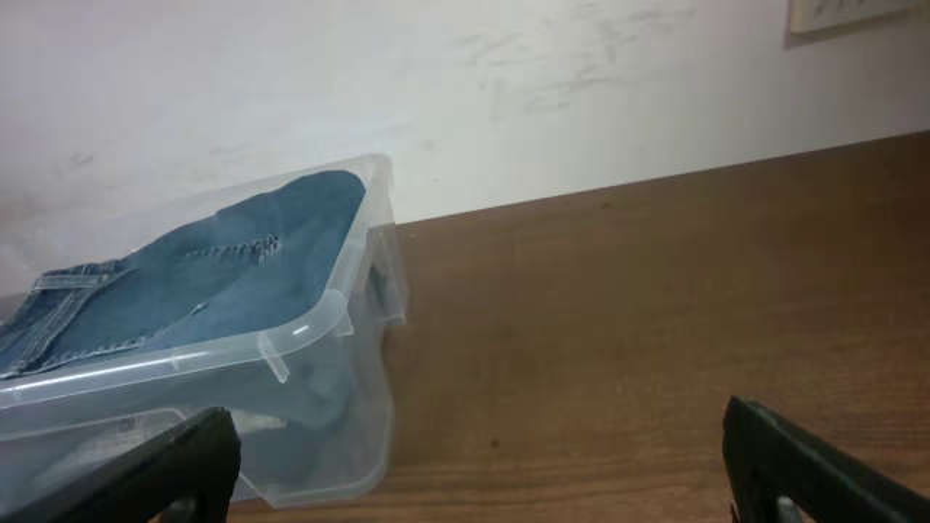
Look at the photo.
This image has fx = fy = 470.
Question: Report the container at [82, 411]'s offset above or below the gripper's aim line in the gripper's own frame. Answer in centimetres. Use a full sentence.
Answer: The up/down offset of the container at [82, 411] from the tool axis, in the gripper's frame, is 9.7 centimetres down.

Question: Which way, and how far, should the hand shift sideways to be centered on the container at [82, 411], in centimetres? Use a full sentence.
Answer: The left/right gap between the gripper fingers and the container at [82, 411] measures 19.2 centimetres to the left.

